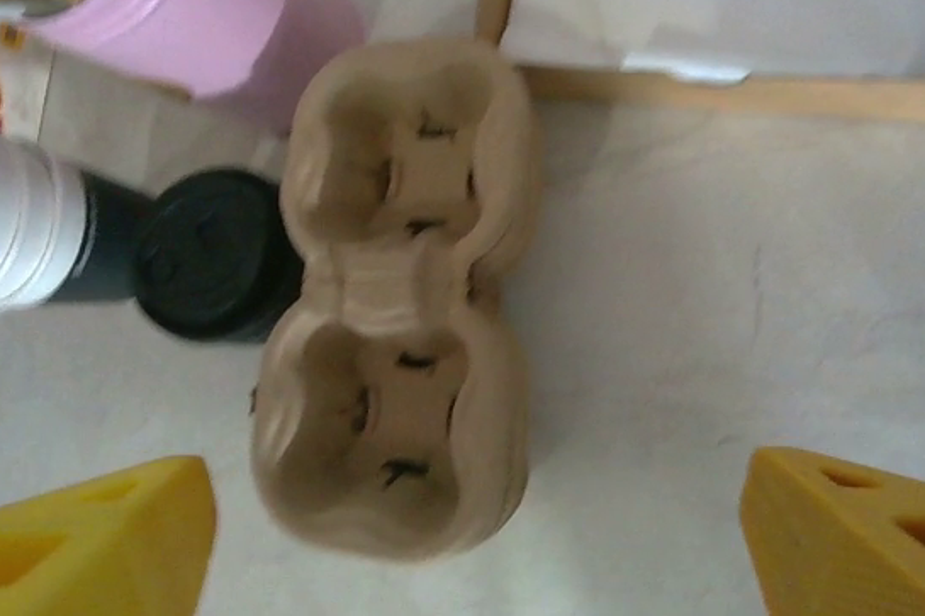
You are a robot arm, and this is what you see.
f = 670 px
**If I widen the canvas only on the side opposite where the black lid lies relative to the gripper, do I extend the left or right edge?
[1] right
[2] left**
[1]

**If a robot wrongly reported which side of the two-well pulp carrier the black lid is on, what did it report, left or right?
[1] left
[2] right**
[2]

